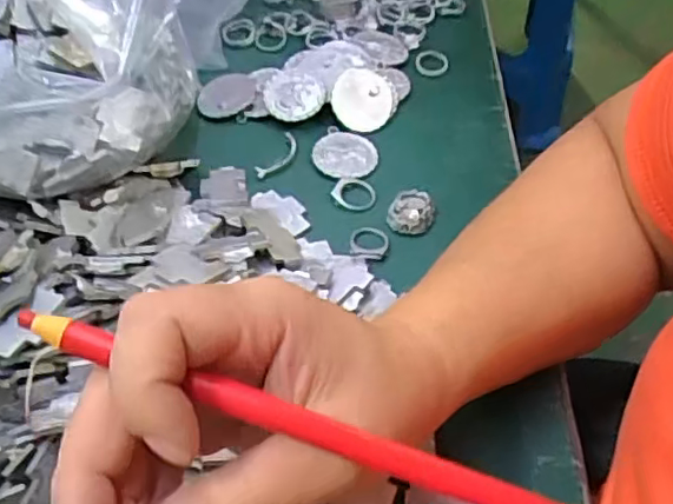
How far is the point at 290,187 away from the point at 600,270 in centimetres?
18.1

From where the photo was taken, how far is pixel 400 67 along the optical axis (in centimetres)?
46.0

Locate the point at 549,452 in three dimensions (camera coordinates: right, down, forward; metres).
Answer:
(0.096, 0.090, 0.302)

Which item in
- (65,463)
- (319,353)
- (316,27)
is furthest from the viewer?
(316,27)

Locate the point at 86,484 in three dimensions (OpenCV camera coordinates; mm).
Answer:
(-62, 58, 176)

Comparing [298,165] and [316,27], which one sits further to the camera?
[316,27]

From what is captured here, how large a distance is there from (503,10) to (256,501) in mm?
1308

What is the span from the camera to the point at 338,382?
201 millimetres

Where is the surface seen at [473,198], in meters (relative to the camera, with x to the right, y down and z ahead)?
(0.077, -0.030, 0.395)

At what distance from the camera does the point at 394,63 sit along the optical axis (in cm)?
46.1

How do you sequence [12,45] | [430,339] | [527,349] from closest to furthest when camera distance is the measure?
1. [430,339]
2. [527,349]
3. [12,45]

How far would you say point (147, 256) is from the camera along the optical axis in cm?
33.0

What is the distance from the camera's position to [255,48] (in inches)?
18.77

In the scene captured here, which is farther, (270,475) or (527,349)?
(527,349)

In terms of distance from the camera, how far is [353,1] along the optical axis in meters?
0.494

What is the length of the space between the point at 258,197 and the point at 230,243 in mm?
49

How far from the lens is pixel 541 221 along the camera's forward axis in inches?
11.62

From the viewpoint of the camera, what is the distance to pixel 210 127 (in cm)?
44.0

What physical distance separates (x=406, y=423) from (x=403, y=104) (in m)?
0.271

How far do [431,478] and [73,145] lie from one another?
0.833 feet

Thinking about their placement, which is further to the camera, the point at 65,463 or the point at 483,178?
the point at 483,178

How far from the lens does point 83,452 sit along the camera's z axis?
178mm

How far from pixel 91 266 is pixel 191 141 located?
0.136 metres
